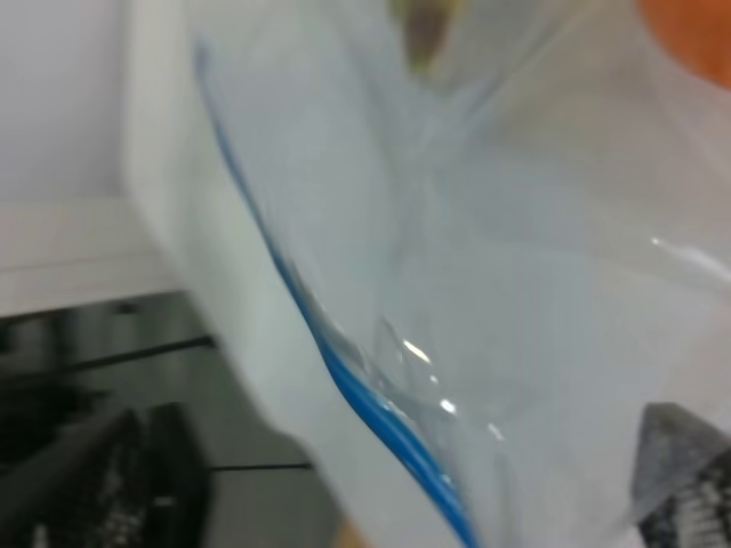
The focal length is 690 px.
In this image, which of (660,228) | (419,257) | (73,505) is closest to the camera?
(73,505)

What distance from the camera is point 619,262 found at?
0.235 m

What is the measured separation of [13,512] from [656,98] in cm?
20.1

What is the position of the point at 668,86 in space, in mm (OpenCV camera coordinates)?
(90, -57, 210)

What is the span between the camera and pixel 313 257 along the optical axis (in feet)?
1.288

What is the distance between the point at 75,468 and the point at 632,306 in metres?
0.184

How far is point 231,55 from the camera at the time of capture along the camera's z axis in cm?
43.3

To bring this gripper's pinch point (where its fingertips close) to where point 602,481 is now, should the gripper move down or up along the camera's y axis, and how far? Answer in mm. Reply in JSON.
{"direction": "down", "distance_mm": 46}

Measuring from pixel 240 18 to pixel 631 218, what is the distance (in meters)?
0.282

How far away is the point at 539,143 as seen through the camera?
0.253 m

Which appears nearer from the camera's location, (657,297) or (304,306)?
(657,297)

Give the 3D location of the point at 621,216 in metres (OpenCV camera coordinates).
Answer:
(0.084, -0.019, 0.231)

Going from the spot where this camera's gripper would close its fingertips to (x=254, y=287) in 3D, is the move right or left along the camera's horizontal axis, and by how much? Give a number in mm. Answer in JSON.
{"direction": "left", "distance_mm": 77}

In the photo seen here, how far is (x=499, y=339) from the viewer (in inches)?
11.26

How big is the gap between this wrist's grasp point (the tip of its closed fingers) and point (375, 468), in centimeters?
26.4

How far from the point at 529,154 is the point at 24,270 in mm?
1180

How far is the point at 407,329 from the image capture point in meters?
0.334

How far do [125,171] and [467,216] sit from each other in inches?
17.03

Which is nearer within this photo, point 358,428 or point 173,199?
point 358,428

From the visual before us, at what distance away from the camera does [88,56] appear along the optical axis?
2.137 ft

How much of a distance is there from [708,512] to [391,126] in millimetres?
239

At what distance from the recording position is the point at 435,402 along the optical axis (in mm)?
325

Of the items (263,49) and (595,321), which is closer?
(595,321)

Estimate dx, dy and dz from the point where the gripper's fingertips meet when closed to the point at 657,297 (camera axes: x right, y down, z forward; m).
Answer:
(0.091, -0.023, 0.106)

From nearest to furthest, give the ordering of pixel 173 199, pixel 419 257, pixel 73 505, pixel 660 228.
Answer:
pixel 73 505, pixel 660 228, pixel 419 257, pixel 173 199

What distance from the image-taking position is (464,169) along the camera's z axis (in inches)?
11.27

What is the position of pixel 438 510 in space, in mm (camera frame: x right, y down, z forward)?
(34, 114, 337)
